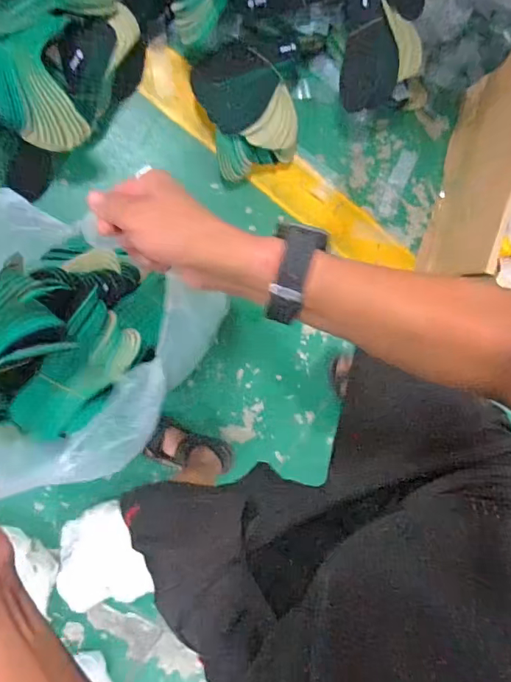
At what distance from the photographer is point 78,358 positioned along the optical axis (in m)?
0.76

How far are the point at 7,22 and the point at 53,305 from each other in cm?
56.8

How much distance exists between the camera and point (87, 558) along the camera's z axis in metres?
1.06

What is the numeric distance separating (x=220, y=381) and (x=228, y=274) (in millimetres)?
840

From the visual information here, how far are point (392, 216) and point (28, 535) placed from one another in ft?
3.81

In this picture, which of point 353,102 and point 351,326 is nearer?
point 351,326

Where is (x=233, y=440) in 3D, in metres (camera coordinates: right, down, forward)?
(-0.054, 0.249, 1.152)

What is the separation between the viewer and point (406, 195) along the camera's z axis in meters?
1.17

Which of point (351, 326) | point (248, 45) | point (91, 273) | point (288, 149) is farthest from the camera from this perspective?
point (288, 149)

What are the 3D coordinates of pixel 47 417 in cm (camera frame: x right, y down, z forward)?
(-36.5, 13.5, 80.8)

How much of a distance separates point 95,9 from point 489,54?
927 mm

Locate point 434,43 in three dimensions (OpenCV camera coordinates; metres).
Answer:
(0.427, -0.711, 1.104)

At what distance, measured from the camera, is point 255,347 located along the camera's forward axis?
1.16 meters

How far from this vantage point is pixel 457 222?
103.1 cm

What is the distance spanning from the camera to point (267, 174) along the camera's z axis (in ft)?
3.55

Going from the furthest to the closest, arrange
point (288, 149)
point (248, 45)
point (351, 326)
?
1. point (288, 149)
2. point (248, 45)
3. point (351, 326)

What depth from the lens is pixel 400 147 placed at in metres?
1.14

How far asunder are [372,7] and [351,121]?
0.716ft

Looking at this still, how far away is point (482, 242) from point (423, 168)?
35.3 centimetres

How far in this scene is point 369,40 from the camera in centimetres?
99.3

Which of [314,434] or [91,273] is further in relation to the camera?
[314,434]

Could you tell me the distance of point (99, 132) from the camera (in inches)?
41.40

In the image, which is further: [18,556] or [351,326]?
[18,556]
